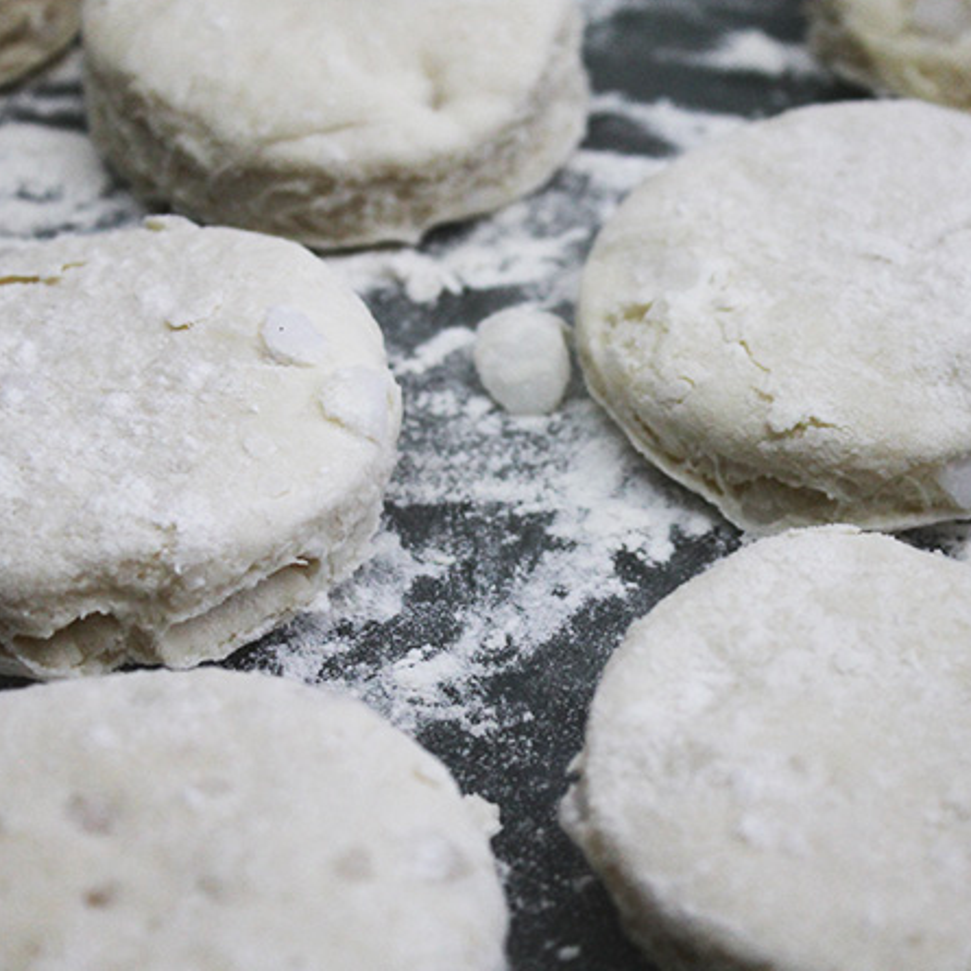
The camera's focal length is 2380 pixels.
The raw biscuit dough round @ (860,315) sits 260 mm from the camera.
The point at (926,677) lies at roughly 228 mm from the camera.
The depth of the dough crumb @ (524,361) is 273 mm.
Between the point at (553,708) and the point at (468,42), the object deeper in the scene is the point at (468,42).
The z-distance from the camera to the point at (729,5) is 333 mm.
The straight-line distance between the raw biscuit dough round @ (860,315) and the dough crumb @ (524,361) is 40 mm.
The distance of the point at (553,708) from the point at (729,5) is about 124 mm.
The Euclidean distance from the point at (468,42) to the point at (926,677) measures 106 mm.
